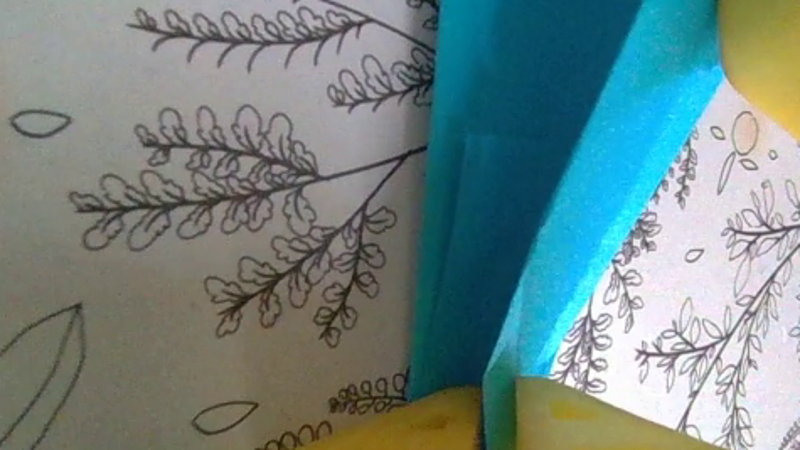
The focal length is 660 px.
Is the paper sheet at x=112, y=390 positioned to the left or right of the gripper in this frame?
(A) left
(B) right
(A) left
